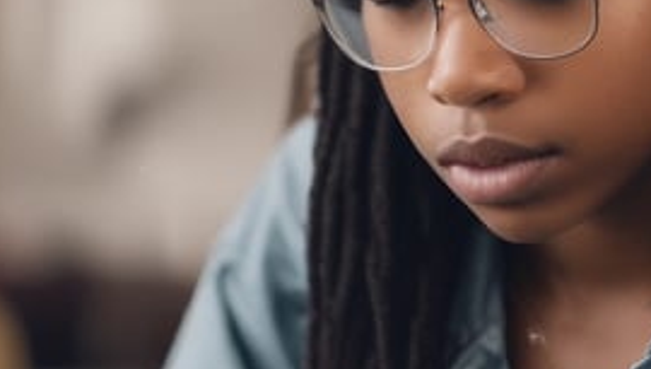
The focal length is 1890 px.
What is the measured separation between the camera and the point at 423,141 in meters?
1.18

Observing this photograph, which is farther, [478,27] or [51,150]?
[51,150]

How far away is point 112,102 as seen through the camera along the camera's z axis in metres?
5.46

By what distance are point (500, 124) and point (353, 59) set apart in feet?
0.49

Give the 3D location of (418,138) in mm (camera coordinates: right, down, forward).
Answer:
(58, -29, 1183)

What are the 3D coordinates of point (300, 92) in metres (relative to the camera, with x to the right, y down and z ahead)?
(-0.02, -0.07, 1.51)

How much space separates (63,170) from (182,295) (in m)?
0.81

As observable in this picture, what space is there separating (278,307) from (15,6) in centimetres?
416

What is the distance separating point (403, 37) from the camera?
1.16 meters

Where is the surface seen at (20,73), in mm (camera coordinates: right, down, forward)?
(-870, -316, 5399)

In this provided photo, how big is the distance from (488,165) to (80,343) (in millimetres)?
3418

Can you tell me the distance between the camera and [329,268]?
1.35m

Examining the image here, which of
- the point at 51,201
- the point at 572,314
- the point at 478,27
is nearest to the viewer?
the point at 478,27

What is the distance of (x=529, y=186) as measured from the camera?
1143 millimetres

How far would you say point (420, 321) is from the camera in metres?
1.33

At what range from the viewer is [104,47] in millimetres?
5453

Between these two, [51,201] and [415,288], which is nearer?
[415,288]

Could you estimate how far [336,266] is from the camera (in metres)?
1.35

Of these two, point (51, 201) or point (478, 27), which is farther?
point (51, 201)

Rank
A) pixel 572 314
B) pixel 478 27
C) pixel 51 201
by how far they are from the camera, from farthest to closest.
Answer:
pixel 51 201 → pixel 572 314 → pixel 478 27

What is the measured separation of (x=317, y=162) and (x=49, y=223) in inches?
158

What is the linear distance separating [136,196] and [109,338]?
0.94 metres

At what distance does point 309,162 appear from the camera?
1.42 metres
